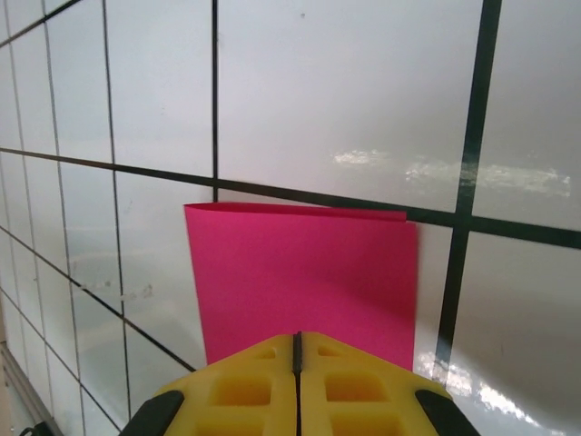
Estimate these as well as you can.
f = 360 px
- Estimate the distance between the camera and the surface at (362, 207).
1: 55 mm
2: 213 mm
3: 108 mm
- 3
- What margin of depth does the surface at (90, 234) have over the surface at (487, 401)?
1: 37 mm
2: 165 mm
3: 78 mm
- 2
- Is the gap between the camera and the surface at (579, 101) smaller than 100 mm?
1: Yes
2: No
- 1
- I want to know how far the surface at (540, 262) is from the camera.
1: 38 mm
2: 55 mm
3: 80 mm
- 3
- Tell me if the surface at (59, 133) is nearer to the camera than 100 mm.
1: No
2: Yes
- 1
